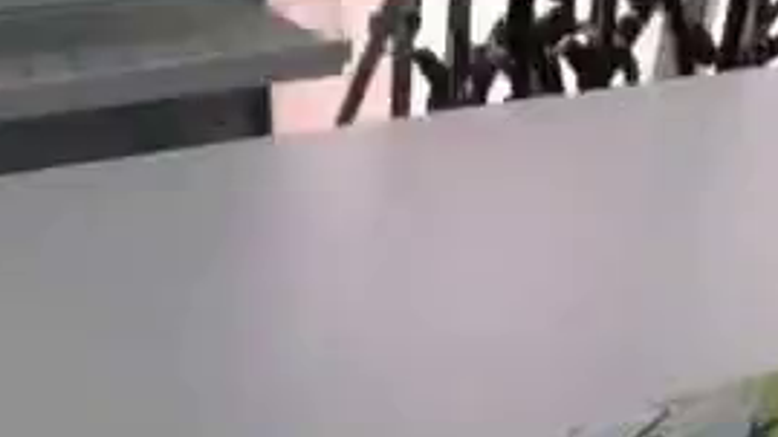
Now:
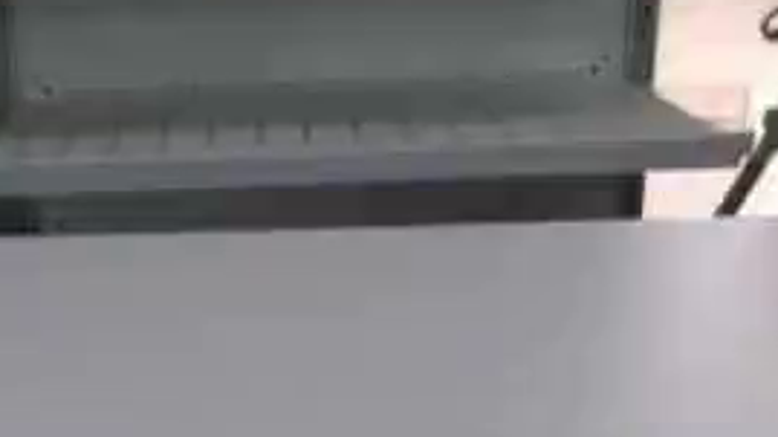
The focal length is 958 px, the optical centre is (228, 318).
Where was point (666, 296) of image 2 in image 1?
[249, 221]
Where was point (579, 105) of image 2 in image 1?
[196, 25]
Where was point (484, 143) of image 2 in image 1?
[103, 72]
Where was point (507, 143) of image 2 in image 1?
[125, 70]
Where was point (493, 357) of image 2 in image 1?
[74, 312]
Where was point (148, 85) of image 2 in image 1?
out of view
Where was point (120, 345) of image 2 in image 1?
out of view
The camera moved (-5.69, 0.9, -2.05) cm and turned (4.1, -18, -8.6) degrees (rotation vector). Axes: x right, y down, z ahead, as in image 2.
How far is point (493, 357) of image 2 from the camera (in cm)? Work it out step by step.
Same point in image 1: (74, 312)
Lens distortion: small
Corrected for the turn = (74, 312) rotated by (-4.1, 18, 8.6) degrees = (374, 381)
Parallax in x = 374 - 493 = -119 px
Pixels from centre = 374 - 228 = 146 px
Depth = (focal length * move right - pixels from centre * move ahead) / parallax = (958 * (-5.69) - 146 * (-2.05)) / (-119) = (-5451.02 - (-299.3)) / (-119) = -5151.72 / (-119) = 43.3 cm
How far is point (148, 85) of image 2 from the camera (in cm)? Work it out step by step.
Same point in image 1: out of view, so can't triangulate
Depth by eye: about 138.3 cm
